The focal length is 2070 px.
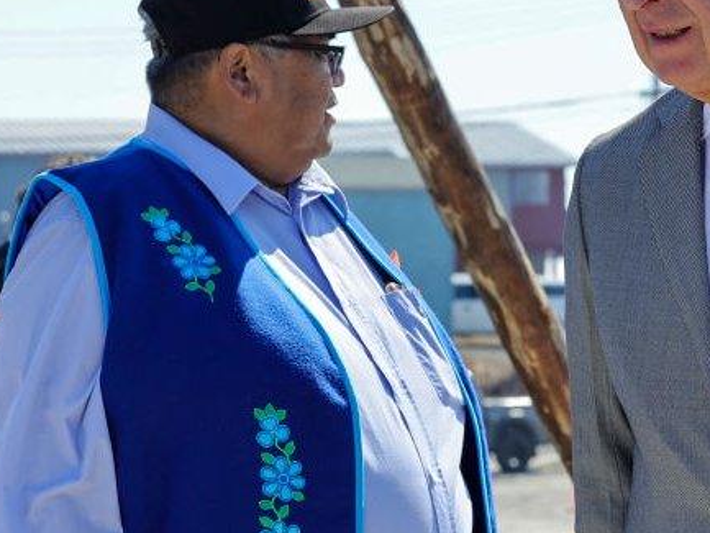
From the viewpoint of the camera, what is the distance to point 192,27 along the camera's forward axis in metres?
3.08

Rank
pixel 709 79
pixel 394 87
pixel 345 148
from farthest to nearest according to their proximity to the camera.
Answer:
pixel 345 148, pixel 394 87, pixel 709 79

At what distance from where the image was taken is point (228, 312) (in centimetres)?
291

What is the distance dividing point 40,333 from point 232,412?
0.92ft

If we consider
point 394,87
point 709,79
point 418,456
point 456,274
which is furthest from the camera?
point 456,274

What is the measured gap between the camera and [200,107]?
3.13 meters

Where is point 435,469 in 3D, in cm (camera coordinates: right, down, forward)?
(12, 30, 310)

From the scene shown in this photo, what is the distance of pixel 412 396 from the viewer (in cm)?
313

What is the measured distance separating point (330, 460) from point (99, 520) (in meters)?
0.33

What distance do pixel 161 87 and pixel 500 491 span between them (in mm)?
24676

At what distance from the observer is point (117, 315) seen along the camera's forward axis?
2850 mm

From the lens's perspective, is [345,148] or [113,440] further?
[345,148]

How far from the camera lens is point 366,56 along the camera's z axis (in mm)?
5027

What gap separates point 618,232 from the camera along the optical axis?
2.73m

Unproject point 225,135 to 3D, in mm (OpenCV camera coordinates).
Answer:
(-193, -197, 3119)

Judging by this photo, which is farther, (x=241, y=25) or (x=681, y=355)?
(x=241, y=25)

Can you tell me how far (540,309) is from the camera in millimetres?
5244

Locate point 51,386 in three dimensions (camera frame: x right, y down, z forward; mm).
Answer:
(-404, 160, 2809)

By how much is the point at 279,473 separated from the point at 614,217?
585mm

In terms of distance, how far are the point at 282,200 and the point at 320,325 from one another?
10.7 inches

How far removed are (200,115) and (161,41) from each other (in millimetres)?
126

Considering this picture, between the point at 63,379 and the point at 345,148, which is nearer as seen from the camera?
the point at 63,379

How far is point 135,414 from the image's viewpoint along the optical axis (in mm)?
2831
